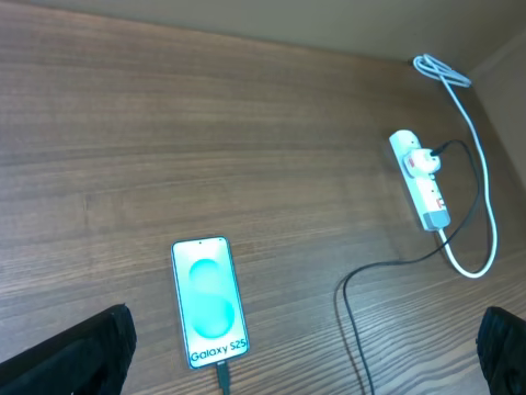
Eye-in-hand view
What's the remaining forward stroke to the phone at x=215, y=333? No need to be exact. 23 cm
Measure the sideways offset of the phone at x=215, y=333 from the jaws. No need to be exact. left: 11 cm
